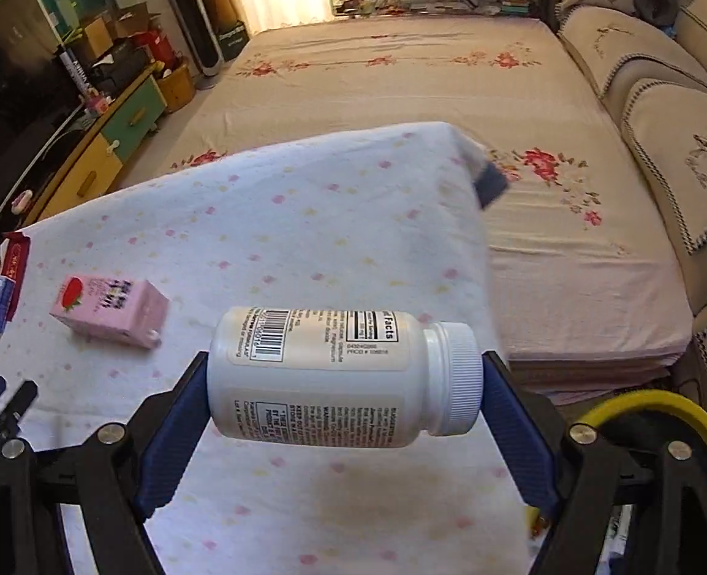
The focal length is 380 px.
Q: How far is pixel (244, 295) to the carton located at (111, 308) (centimetres)? Roughly is fine. Just the number.
A: 11
Q: Is the separation between the yellow-rimmed bin located at (656, 404) and the camera under 10 centimetres? Yes or no?
A: No.
Q: Please tell me the depth of pixel (485, 312) as seen from the camera. (Unit: centimetres) Roughly is fine. Just the number.
A: 25
Q: Estimate the distance between the camera and pixel (560, 134). (Unit: centimetres) Roughly is fine. Just the number.
A: 105
Q: What's the 3D distance the white pill bottle located at (325, 392) to the yellow-rimmed bin located at (656, 404) (centimetres)? Roughly is fine. Just the number.
A: 30
Q: Checking: how far is the white pill bottle located at (325, 392) from my camera right now (centimetres)? Roughly is fine. Just the number.
A: 10
Q: Say the depth of the carton located at (111, 308). (Unit: centimetres) Roughly is fine. Just the number.
A: 26
